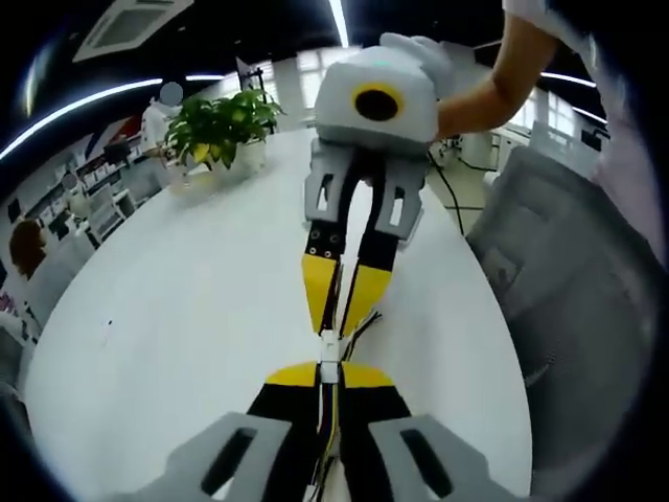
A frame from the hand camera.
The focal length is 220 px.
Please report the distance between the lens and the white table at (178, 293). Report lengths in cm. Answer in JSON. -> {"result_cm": 28.1}
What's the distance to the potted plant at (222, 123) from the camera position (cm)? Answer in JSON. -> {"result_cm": 49.5}
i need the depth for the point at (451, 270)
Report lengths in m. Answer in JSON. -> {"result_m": 0.260}
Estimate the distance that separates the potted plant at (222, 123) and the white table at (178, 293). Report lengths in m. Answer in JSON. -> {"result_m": 0.500}
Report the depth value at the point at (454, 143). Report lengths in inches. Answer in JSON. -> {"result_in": 140.2}
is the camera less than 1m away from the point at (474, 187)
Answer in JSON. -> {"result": false}
